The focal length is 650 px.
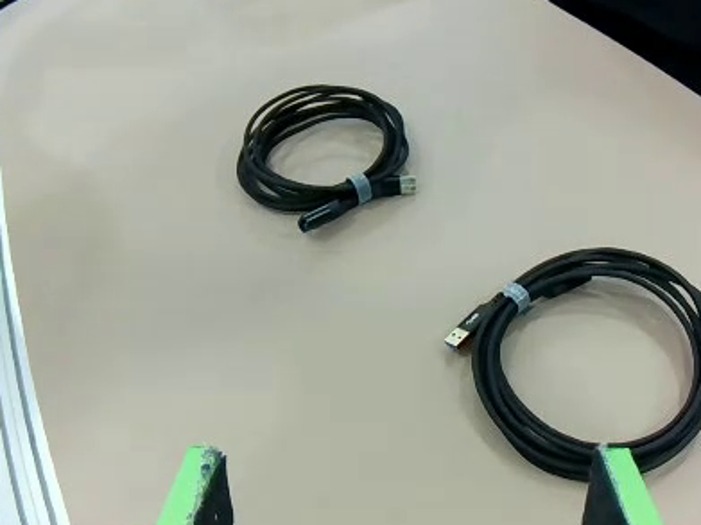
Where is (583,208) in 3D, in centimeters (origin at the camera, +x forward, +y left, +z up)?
(44.9, -16.9, 4.0)

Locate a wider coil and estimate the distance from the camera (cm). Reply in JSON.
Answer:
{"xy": [601, 357], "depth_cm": 36.9}

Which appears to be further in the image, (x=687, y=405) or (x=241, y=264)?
(x=241, y=264)

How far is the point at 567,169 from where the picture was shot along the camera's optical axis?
0.479 meters

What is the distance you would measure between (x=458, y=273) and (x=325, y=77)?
27.0 centimetres

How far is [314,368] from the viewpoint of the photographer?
15.41 inches

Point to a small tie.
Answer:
(363,187)

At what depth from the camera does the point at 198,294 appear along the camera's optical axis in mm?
443

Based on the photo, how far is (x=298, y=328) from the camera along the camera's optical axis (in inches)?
16.27

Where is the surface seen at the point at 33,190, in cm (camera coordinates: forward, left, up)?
(55.7, 29.9, 7.0)

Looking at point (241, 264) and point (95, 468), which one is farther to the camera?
point (241, 264)

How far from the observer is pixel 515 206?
459 millimetres

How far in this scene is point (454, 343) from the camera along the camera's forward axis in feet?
1.253

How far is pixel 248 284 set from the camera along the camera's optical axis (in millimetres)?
443

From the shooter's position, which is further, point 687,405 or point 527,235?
point 527,235

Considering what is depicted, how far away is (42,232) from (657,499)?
505 mm

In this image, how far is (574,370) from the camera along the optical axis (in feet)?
1.199

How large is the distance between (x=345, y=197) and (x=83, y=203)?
0.236m

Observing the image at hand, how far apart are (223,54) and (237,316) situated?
35.3 cm
